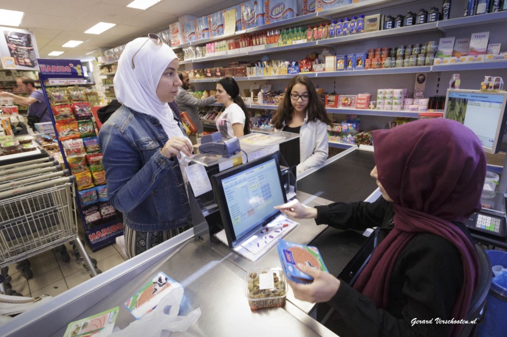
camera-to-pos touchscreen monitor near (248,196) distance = 43 inches
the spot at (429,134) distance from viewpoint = 31 inches
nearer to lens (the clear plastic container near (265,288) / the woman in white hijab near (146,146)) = The clear plastic container
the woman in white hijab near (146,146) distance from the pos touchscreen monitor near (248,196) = 17 inches
